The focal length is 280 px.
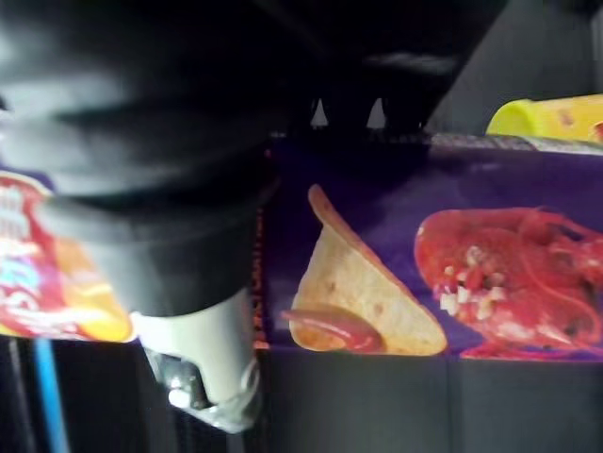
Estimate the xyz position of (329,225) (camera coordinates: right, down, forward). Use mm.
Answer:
(10, -3, 80)

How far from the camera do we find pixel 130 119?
1.65 inches

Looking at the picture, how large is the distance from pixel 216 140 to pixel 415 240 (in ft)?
0.200

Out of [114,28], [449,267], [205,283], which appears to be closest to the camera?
[114,28]

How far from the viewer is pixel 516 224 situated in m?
0.080

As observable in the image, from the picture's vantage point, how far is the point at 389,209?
0.262 feet

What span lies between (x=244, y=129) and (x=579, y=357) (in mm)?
121

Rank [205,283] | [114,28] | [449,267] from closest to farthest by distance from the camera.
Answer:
[114,28] < [205,283] < [449,267]

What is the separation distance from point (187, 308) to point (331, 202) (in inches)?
1.79

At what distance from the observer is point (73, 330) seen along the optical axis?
8.9 centimetres

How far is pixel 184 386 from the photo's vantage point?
7.0 cm

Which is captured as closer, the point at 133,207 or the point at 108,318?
the point at 133,207

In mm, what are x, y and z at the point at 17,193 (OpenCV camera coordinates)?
(-73, -11, 75)

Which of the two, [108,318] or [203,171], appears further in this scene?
[108,318]

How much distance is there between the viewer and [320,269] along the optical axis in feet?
0.273

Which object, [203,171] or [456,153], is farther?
[456,153]

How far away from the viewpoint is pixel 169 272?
0.057 metres

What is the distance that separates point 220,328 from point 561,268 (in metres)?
0.096

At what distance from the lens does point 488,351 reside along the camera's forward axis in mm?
89

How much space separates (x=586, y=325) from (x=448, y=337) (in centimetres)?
4.1

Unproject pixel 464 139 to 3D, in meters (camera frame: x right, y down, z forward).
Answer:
(0.048, -0.027, 0.080)

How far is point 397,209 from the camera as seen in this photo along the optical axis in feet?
0.262
